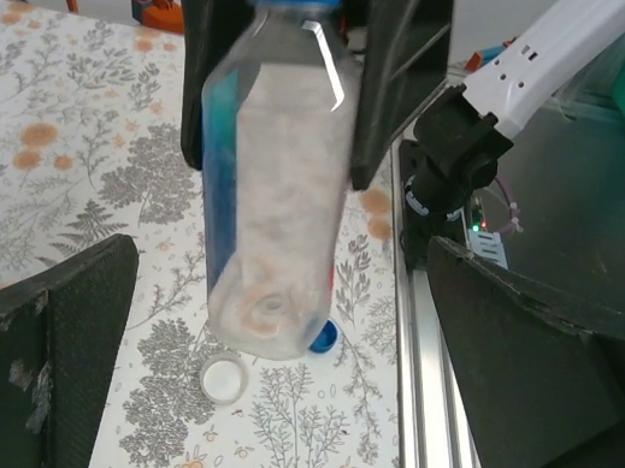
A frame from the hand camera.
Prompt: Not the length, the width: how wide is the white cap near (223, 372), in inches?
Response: Around 1.6 inches

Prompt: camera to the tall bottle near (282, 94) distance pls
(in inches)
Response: Around 5.7 inches

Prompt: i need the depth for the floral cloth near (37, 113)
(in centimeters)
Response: Around 57.3 centimeters

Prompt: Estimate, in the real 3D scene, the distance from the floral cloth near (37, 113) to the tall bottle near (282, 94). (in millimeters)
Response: Around 522 millimeters

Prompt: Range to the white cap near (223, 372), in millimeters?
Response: Around 407 millimeters

